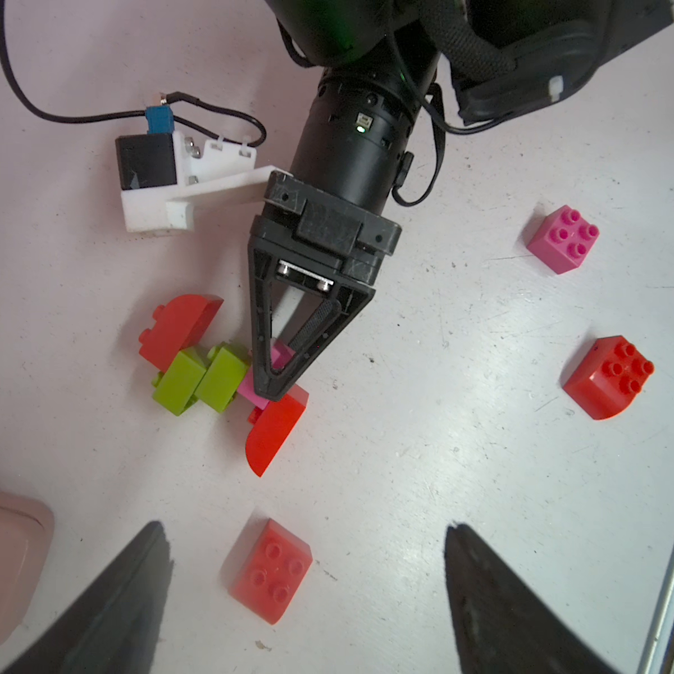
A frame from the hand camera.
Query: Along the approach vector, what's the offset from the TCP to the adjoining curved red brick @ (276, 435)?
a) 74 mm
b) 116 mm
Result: b
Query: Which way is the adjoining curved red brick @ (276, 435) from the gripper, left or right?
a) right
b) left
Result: b
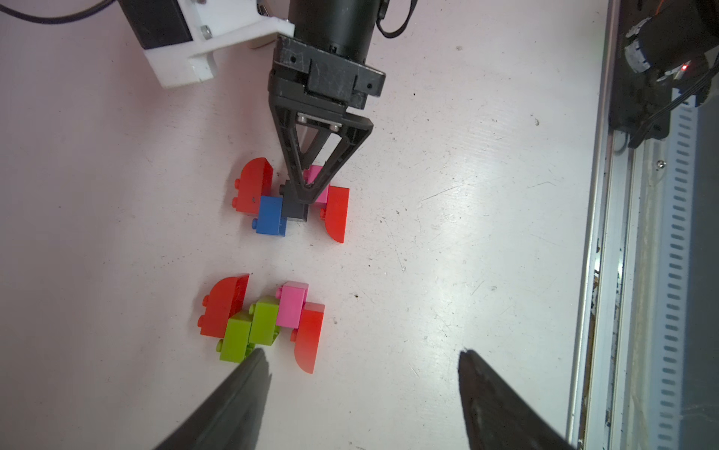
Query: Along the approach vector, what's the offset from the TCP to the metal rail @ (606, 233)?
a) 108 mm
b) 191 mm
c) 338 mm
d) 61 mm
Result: b
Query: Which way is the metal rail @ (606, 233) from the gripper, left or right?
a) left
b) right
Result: b
